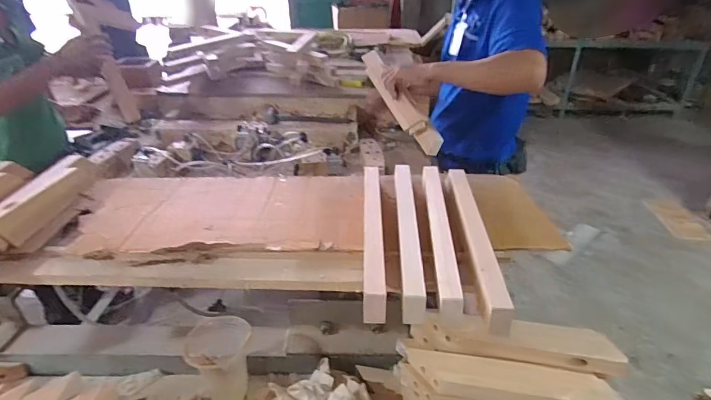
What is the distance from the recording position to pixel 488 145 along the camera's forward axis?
121.6 centimetres

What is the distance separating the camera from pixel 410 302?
22.09 inches

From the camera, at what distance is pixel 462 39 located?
45.72 inches

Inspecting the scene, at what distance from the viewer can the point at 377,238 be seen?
65.8 cm

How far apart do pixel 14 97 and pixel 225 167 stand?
0.636 m

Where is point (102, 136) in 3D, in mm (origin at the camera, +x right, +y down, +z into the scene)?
(-935, -234, 1544)

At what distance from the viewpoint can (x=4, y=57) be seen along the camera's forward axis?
3.960 ft

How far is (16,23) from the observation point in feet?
4.208

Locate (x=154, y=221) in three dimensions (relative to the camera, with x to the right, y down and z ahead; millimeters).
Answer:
(-388, 42, 803)

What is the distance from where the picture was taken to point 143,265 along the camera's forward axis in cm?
68.3

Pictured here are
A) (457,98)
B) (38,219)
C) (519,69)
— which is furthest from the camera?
(457,98)

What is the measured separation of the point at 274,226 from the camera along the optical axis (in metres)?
0.788

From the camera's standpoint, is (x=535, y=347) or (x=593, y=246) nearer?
(x=535, y=347)

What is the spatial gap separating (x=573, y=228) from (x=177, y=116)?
2.286m

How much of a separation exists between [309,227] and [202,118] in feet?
3.661

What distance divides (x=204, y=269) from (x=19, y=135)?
1.058 meters

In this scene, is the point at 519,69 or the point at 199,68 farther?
the point at 199,68

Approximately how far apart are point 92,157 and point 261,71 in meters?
0.873

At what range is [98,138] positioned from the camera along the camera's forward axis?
153.6 cm

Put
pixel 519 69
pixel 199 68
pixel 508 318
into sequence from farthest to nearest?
1. pixel 199 68
2. pixel 519 69
3. pixel 508 318

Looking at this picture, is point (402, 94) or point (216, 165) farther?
point (216, 165)

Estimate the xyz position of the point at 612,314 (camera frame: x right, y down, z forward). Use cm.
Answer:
(118.9, 52.7, 188.5)

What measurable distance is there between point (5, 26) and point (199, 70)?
65.7 centimetres
